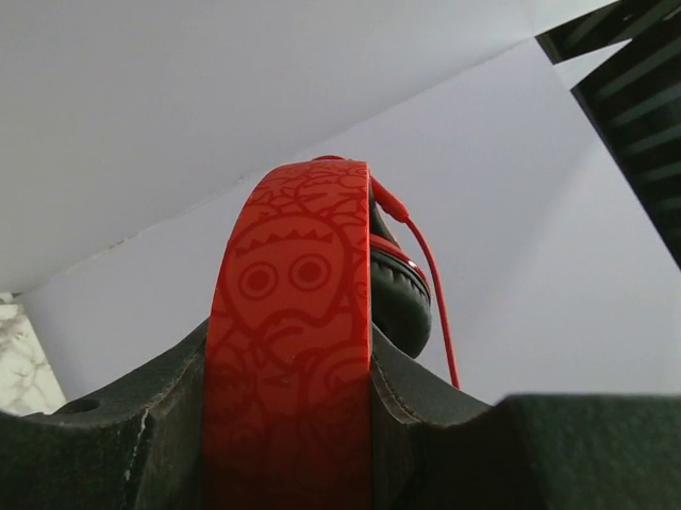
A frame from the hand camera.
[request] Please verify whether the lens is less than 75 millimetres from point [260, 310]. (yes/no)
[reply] No
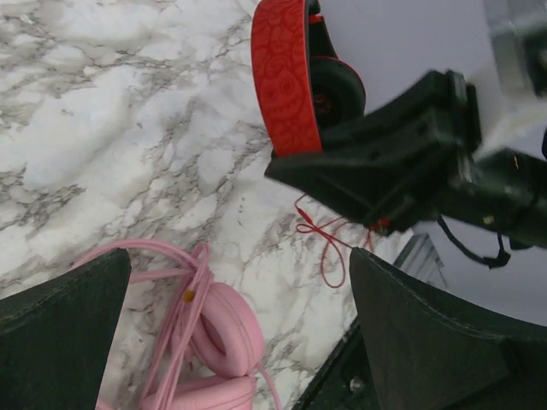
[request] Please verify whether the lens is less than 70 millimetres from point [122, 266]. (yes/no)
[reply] No
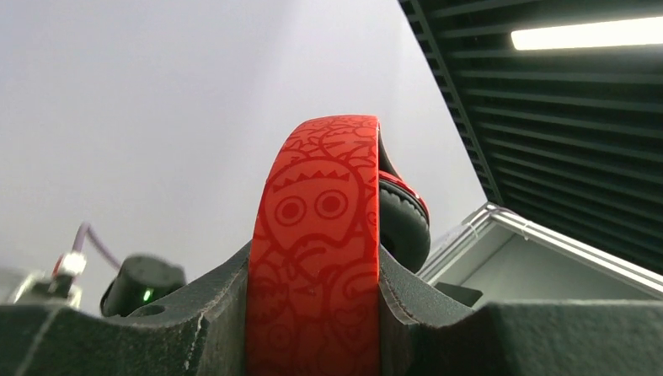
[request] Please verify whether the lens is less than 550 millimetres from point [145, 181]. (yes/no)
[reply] No
